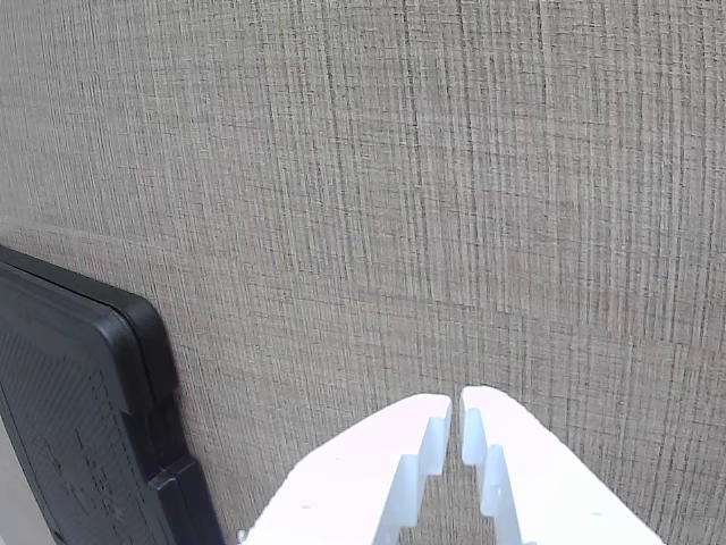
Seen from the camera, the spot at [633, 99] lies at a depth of 4 inches.
